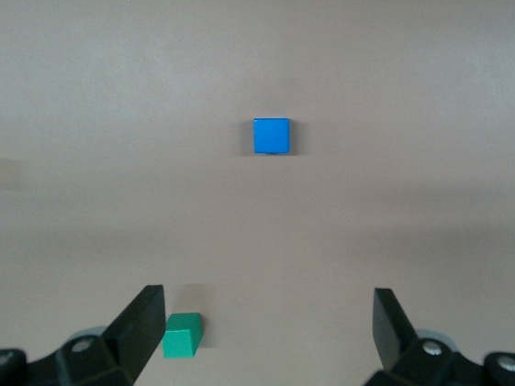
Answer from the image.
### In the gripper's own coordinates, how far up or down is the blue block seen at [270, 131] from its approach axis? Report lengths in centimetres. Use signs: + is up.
7.0

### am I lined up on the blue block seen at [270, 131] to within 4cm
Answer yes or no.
no

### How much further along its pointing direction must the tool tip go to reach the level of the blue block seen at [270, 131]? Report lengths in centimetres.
35.3

